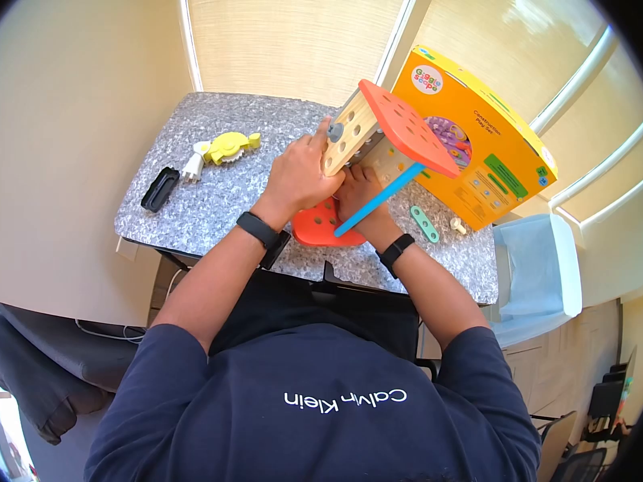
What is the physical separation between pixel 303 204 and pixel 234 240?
111 millimetres

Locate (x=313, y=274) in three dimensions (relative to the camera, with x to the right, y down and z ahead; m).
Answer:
(-0.016, 0.063, 0.466)

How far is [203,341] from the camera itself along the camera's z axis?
11.52 inches

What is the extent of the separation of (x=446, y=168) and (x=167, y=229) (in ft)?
1.681

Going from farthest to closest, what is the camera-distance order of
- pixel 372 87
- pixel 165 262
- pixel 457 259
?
1. pixel 165 262
2. pixel 457 259
3. pixel 372 87

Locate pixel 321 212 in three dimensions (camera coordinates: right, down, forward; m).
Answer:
(0.000, -0.052, 0.454)

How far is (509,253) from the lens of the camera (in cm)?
83.8

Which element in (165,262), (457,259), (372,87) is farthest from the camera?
(165,262)

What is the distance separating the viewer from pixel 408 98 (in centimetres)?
42.5

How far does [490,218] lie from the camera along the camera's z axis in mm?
523

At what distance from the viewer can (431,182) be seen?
1.877 feet

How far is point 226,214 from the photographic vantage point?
18.61 inches

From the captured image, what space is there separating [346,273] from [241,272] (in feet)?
0.734

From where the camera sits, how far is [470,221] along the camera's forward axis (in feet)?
1.890

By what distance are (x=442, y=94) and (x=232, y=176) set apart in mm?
474

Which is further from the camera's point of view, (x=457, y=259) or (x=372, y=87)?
(x=457, y=259)

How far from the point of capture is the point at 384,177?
1.433 feet

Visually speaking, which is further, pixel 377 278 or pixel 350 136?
pixel 377 278

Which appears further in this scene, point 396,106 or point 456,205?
point 456,205

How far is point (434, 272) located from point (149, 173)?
63.1 centimetres

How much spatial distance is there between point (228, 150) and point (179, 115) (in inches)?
9.83

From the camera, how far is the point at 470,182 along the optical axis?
48.9 centimetres

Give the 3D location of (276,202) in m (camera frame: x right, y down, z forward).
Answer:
(-0.063, -0.054, 0.340)
